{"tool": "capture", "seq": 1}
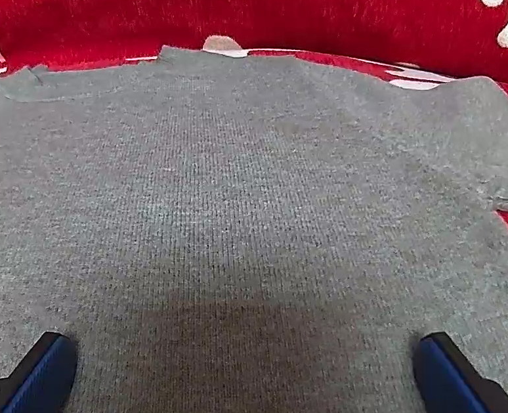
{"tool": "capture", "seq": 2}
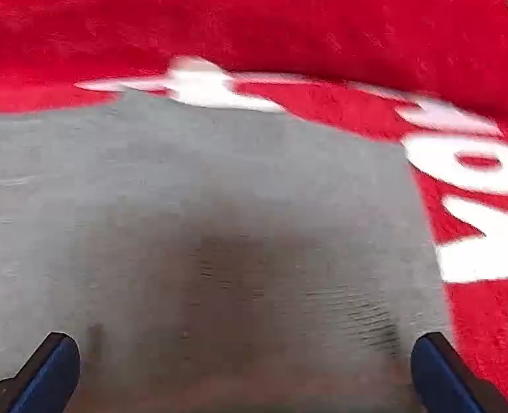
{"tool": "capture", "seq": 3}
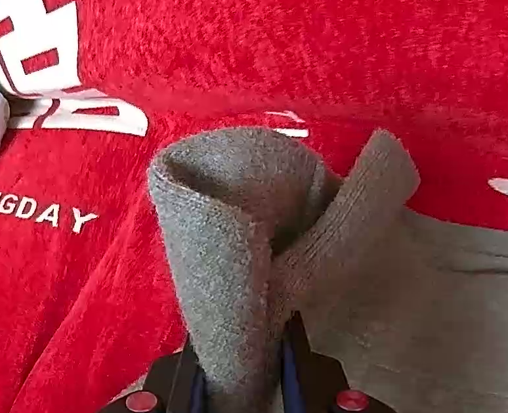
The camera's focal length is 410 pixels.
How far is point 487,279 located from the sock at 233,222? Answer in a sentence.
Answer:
The vector from point 487,279 to the sock at 233,222 has a length of 18 cm.
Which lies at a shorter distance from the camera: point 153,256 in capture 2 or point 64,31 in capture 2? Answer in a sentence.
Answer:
Of point 153,256 in capture 2 and point 64,31 in capture 2, the lower depth value goes to point 153,256 in capture 2.
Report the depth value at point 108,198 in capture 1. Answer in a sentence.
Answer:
The picture puts point 108,198 in capture 1 at a depth of 16 cm.
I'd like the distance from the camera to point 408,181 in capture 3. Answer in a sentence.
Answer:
Measured from the camera, point 408,181 in capture 3 is 15 cm away.
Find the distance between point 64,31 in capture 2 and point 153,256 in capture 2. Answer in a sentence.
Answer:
The actual distance between point 64,31 in capture 2 and point 153,256 in capture 2 is close to 20 cm.
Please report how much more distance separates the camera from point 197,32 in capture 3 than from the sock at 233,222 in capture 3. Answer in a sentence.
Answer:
Point 197,32 in capture 3 is more remote from the camera than the sock at 233,222 in capture 3 by 15 cm.
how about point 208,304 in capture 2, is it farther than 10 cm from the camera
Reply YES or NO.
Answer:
YES
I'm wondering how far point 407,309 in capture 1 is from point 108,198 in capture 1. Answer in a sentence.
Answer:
Taking depth into account, point 108,198 in capture 1 and point 407,309 in capture 1 are 12 cm apart.
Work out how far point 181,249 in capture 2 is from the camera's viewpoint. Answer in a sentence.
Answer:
The distance from the camera to point 181,249 in capture 2 is 17 cm.
